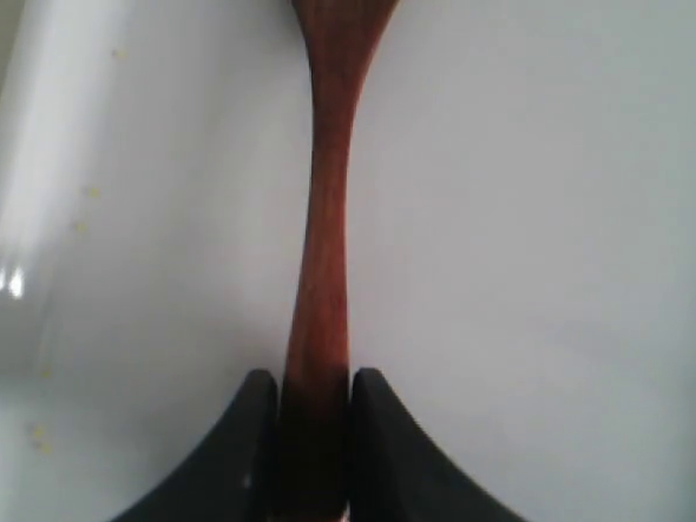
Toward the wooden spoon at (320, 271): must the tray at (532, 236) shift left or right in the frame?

Left.

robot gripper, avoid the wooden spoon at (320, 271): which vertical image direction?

Down.

